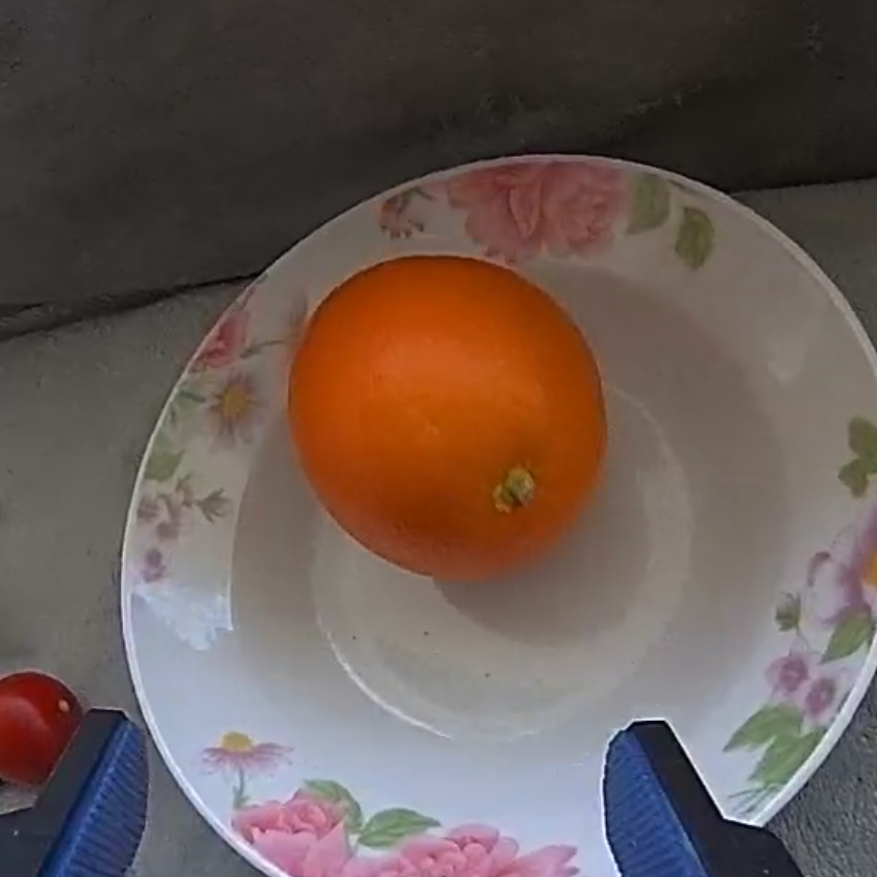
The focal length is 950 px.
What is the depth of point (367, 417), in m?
0.17
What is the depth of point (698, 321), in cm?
20.2
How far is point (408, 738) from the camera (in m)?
0.21
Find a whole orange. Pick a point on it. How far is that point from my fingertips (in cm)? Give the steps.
Where the fingertips would meet: at (373, 753), depth ≈ 12.9 cm
Whole orange: at (442, 402), depth ≈ 16.6 cm
Ahead = object depth - fingertip depth = 16.6 - 12.9 = 3.7 cm
Right of the fingertips ≈ 1.2 cm
Down from the fingertips ≈ -5.2 cm
Distance = sqrt(ahead^2 + right^2 + down^2) = sqrt(3.7^2 + 1.2^2 + (-5.2)^2) = 6.5 cm
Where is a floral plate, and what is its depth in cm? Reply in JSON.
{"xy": [391, 741], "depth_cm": 20.6}
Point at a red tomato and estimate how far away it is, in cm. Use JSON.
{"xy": [25, 719], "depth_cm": 23.9}
